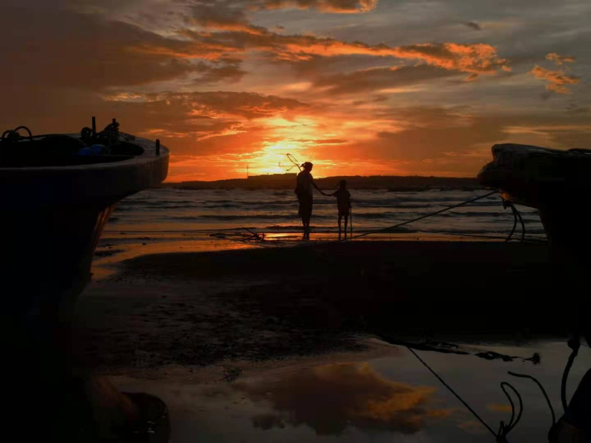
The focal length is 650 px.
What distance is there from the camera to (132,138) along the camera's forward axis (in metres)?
11.6

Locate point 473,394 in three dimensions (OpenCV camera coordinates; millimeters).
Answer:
(1524, 1487, 5598)

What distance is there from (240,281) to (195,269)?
2076 mm

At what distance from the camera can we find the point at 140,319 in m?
8.55

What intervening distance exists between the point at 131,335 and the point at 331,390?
3.03 metres

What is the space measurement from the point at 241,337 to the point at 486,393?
3.05 m

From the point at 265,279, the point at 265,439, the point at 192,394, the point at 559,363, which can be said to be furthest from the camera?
the point at 265,279

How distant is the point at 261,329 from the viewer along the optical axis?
26.4 ft

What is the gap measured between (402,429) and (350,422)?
0.39m

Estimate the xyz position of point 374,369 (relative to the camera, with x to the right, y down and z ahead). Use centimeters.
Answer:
(77, 144, 633)

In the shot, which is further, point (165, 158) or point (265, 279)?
point (265, 279)

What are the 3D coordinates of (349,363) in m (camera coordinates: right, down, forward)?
(0.54, 1.43, 6.56)

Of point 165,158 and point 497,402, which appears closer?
point 497,402

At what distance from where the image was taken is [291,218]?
1441 inches

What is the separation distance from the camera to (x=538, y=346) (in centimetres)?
737

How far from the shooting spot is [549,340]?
7.66m

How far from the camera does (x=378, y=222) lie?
109ft

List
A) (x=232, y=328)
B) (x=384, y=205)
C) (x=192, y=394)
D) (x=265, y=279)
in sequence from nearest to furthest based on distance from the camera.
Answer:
(x=192, y=394) < (x=232, y=328) < (x=265, y=279) < (x=384, y=205)

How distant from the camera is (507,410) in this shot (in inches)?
205

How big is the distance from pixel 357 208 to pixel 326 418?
43167mm

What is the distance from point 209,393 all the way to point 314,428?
3.85ft

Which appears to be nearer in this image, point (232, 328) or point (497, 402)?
point (497, 402)

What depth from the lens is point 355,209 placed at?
46.9m
